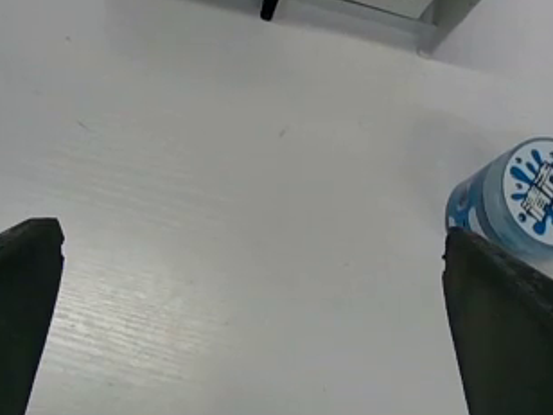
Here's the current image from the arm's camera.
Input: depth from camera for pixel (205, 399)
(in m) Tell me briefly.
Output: Pixel (205, 399) lies at roughly 0.377 meters from the camera.
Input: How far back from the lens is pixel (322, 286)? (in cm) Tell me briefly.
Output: Pixel (322, 286) is at a depth of 40.4 centimeters.
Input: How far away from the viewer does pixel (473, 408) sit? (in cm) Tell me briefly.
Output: The camera sees pixel (473, 408) at a depth of 12.8 centimeters.
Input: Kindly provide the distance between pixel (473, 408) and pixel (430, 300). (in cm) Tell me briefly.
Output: The real-world distance between pixel (473, 408) and pixel (430, 300) is approximately 29.0 centimeters.
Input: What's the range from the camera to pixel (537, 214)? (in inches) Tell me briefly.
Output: In this image, the depth of pixel (537, 214) is roughly 14.3 inches.
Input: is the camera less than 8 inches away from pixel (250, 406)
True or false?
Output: False.
